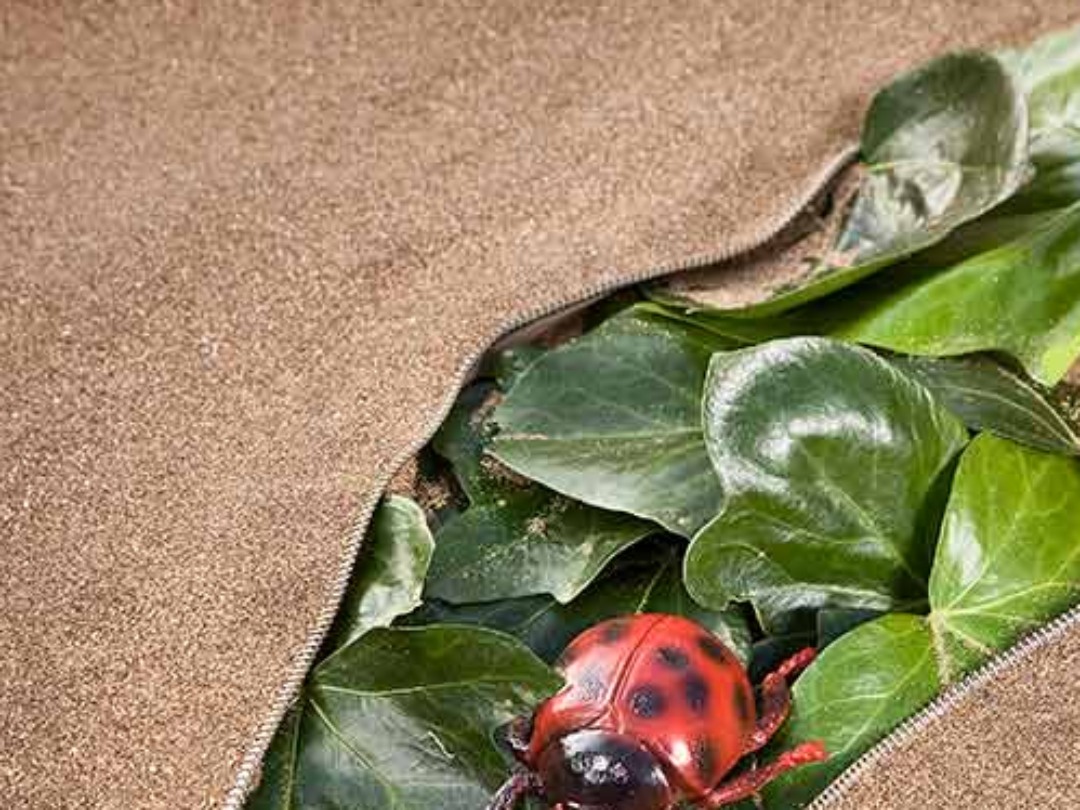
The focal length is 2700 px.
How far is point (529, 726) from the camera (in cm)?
64.1
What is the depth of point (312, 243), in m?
0.72
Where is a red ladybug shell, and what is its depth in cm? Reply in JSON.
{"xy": [654, 696], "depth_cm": 61.9}
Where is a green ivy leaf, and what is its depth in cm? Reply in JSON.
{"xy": [1022, 269], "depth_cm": 72.1}
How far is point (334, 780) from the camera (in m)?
0.65
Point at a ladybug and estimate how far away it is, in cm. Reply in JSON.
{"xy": [641, 748], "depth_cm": 61.4}
